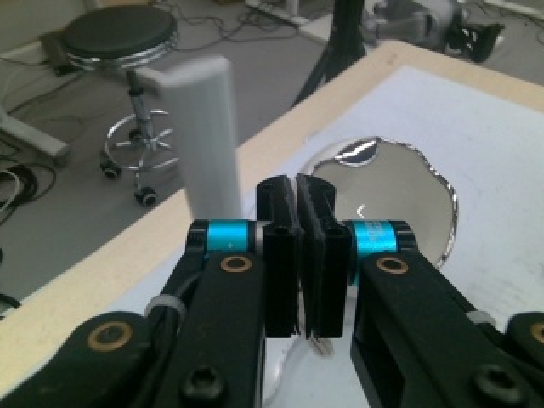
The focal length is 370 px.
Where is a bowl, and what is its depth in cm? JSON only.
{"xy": [388, 199], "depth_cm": 33.1}
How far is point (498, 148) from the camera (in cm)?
46.5
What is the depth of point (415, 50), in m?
0.67
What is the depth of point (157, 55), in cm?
96.1
